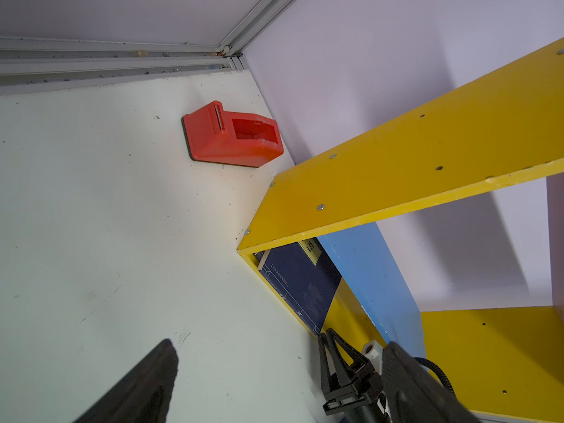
Measure longest side of the red tape dispenser @ (226,137). No need to be exact. -> Approximately 16 cm
